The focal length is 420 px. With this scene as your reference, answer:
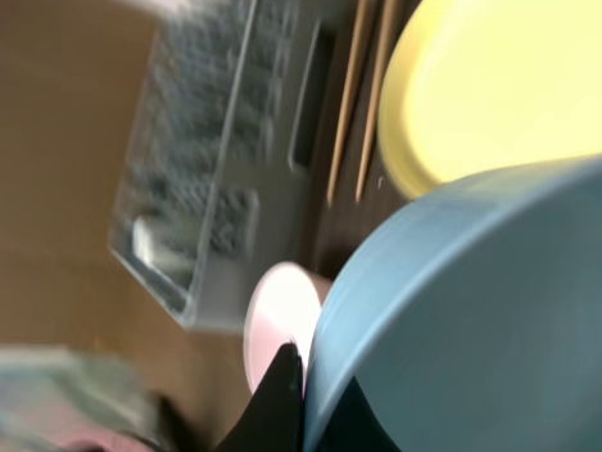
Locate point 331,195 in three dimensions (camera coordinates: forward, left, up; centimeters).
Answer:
(38.2, -2.8, 2.8)

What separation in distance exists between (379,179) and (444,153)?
0.065 m

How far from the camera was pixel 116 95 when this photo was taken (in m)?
0.927

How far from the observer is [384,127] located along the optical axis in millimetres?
311

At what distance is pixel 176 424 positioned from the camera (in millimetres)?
614

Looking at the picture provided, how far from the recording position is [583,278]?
102mm

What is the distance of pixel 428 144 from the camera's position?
29.2 cm

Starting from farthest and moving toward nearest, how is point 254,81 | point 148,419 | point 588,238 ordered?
point 148,419, point 254,81, point 588,238

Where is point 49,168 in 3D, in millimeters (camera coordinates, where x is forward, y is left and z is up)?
(874, 528, 120)

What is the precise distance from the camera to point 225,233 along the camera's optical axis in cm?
38.3

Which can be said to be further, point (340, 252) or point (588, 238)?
point (340, 252)

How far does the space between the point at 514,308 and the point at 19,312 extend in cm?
101.8

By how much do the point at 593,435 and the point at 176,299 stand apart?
0.392 metres

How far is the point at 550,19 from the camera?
9.10 inches

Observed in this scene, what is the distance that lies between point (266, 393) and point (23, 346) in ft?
3.364

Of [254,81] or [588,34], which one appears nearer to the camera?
[588,34]

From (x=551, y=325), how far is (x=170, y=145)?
0.723m

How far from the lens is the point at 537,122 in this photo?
8.98 inches

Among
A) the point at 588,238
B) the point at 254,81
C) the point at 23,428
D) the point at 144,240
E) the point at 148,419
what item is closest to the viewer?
the point at 588,238

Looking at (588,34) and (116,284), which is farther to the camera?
(116,284)

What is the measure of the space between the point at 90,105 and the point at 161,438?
690 mm

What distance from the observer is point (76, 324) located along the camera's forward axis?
936mm

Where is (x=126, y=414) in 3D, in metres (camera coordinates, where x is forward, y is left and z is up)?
(0.874, 0.367, -0.396)
